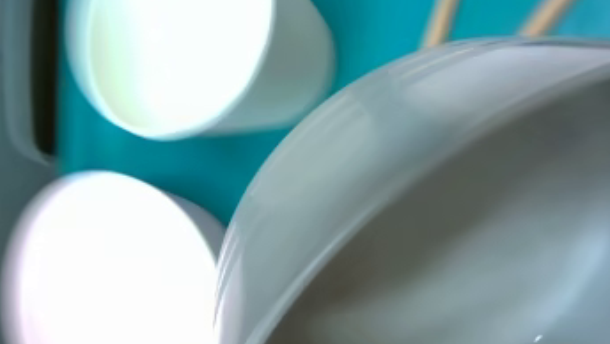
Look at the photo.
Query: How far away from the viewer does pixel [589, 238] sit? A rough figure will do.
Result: 14 cm
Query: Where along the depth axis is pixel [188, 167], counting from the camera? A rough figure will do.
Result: 27 cm
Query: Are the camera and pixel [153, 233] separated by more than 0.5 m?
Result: no
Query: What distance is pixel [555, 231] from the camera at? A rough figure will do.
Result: 14 cm
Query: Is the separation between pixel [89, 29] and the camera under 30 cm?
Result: yes
